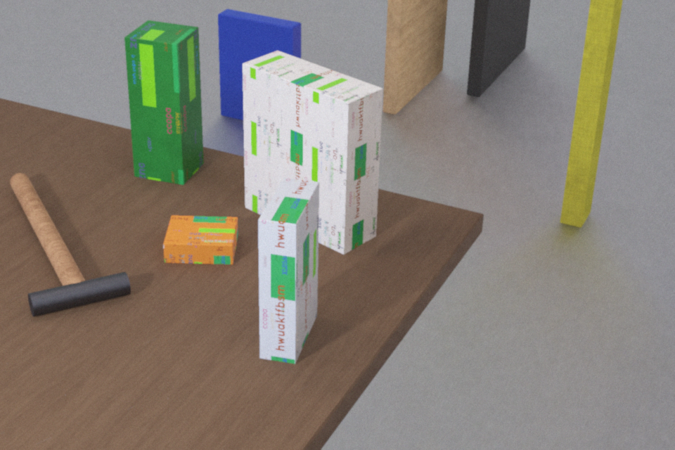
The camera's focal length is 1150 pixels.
From the camera, how far is the box at (164, 100)? A rough figure will do. Answer in a sentence.
Answer:
The box at (164, 100) sits about 1.5 m away.
How far back from the lens is point (259, 185)? A rough figure will do. Tell me briefly.
Answer:
Roughly 1.5 m from the viewpoint.
Which is farther from the spot the photo was taken from, point (28, 240) or point (279, 243)? Answer in a sentence.
Answer:
I'd go with point (28, 240).
I'm checking: point (326, 109) further than 1 m from the camera?
Answer:
Yes.
What's the depth of the hammer at (62, 261) in this frame? A rough figure will do. Tell me briefly.
Answer:
1.3 m from the camera.
Which is nearer in depth, point (123, 121) or point (266, 184)? Tell me briefly.
Answer:
Closer: point (266, 184)
distance from the hammer at (62, 261) to point (279, 243)? A rough figure will do. Tell me briefly.
Answer:
Best guess: 0.3 m.
